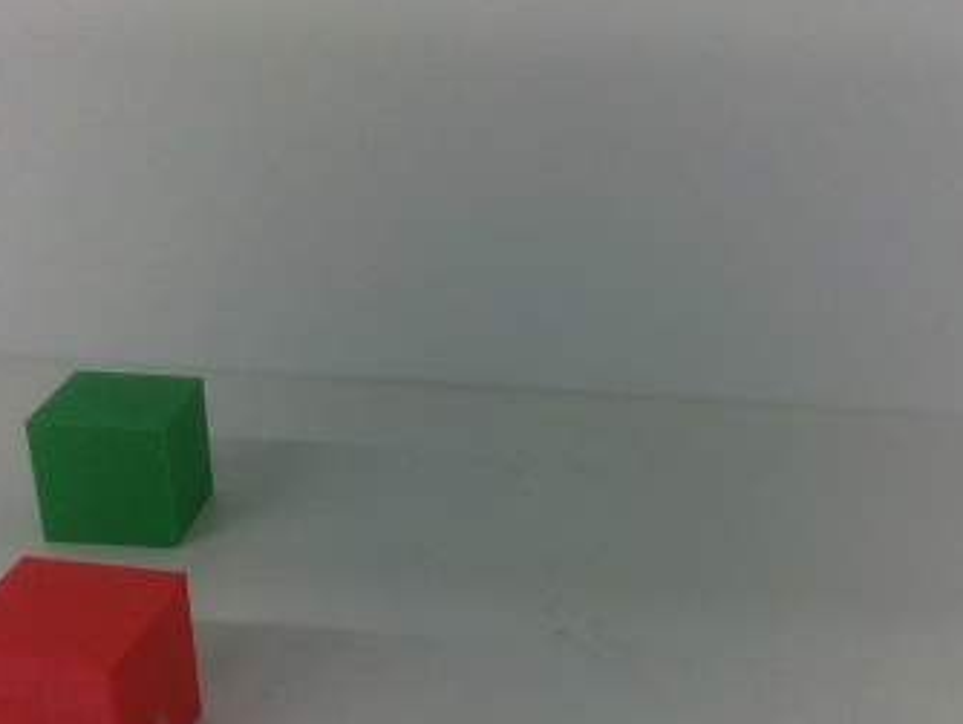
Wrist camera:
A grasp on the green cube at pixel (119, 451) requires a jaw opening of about 66 millimeters.
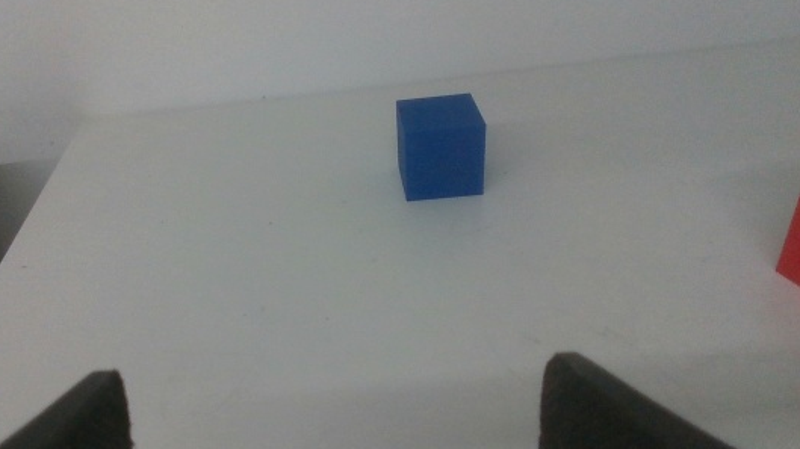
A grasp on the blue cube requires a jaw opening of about 53 millimeters.
